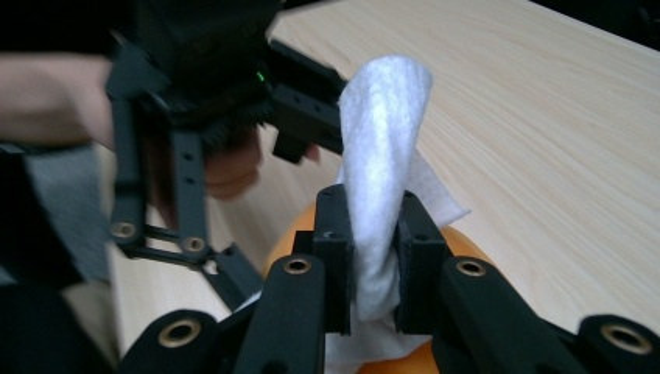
I'd like to know the distance between the surface at (626, 239) and the white wipe at pixel (382, 179). Tell me briefly.
=> About 0.250 m.
What's the straight distance from the surface at (201, 83) over to the surface at (475, 102)? Tell me briefly.
=> About 0.290 m apart.
Are the camera and the surface at (442, 243) separated by more than 0.2 m?
=> Nope
What's the camera's distance to the surface at (626, 239)? Tell me briefly.
=> Somewhere near 0.235 m.
What distance is the white wipe at pixel (382, 179) from the camera at? Tell me briefly.
=> About 0.084 m from the camera.
The surface at (122, 84) vs the surface at (475, 102): is the first one farther from the camera?
=> Nope
Which is further off, the surface at (201, 83) or the surface at (484, 41)? Tell me briefly.
=> The surface at (484, 41) is more distant.
Checking: how far is the surface at (536, 59) from my camera right now? Tell me briefly.
=> I'd say 0.391 m.
